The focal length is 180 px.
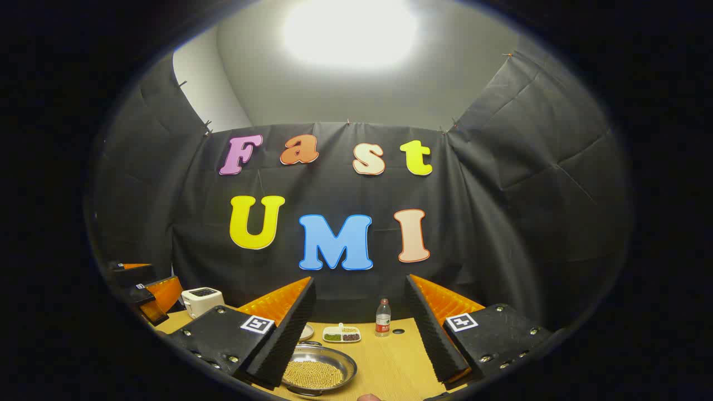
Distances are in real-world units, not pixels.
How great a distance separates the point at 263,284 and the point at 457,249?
1.01 m

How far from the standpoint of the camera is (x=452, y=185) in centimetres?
89.3

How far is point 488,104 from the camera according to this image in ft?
2.05

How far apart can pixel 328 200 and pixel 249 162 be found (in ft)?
1.89

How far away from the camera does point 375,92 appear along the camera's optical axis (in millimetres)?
1935

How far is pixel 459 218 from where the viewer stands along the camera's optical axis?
82.8 centimetres

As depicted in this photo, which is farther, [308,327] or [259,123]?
[259,123]

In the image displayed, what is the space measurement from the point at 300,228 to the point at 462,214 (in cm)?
83.3

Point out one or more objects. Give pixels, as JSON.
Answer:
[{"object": "wooden table", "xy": [390, 356]}]

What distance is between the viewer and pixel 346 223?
86.3 cm

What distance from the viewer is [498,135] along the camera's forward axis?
1.903 feet

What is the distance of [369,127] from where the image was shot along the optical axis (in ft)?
3.61

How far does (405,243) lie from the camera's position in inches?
32.96

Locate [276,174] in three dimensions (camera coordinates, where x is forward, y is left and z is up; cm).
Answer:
(92.7, 46.3, 19.5)

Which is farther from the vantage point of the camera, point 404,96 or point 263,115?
point 263,115

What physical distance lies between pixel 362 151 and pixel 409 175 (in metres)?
0.32

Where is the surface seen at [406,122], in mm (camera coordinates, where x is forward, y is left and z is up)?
(2488, -761, 1458)

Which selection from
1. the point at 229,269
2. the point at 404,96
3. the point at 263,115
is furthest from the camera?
the point at 263,115
